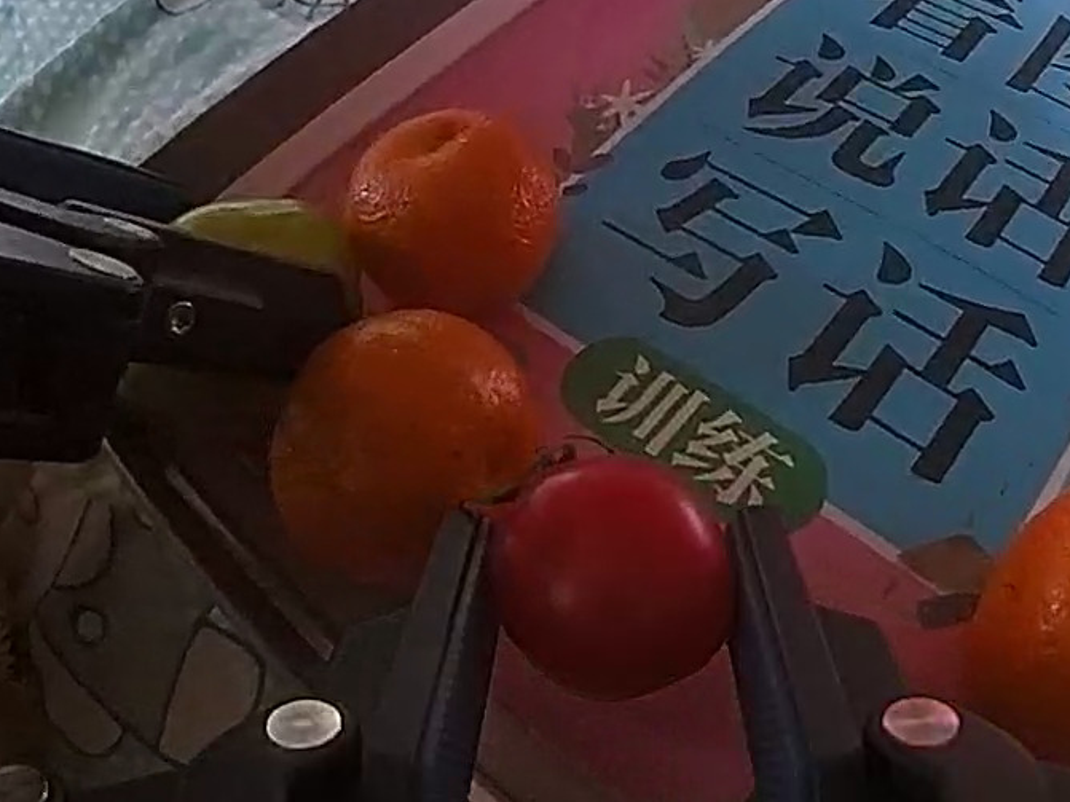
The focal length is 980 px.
Not the length, the width: how wide is the red tomato (mm)? About 27 mm
Give me the depth of the red tomato. [mm] About 102 mm
